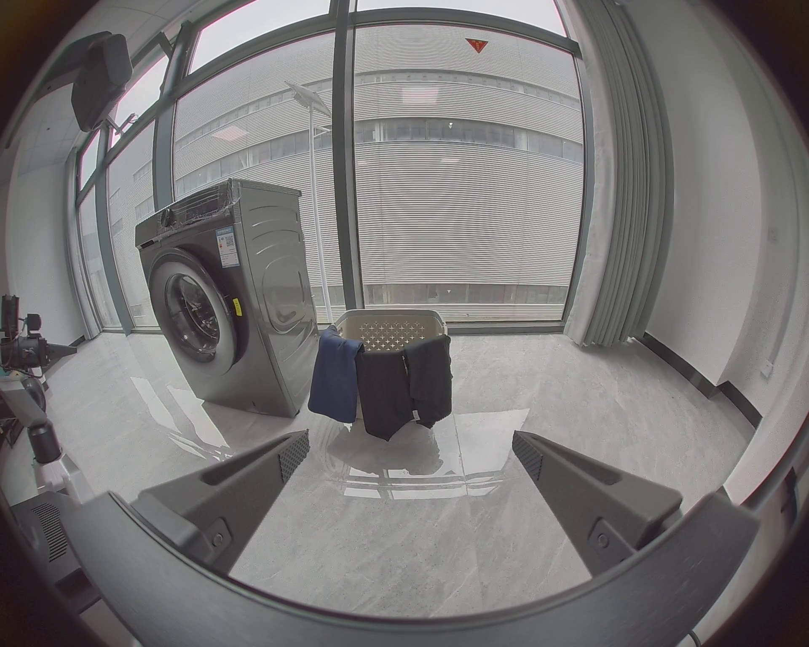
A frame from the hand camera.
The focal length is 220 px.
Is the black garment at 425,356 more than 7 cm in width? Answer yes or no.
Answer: yes
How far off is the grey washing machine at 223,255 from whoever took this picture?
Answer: The camera is 48.3 cm from the grey washing machine at 223,255.
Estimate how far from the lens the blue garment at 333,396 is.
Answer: About 65.6 cm from the camera.
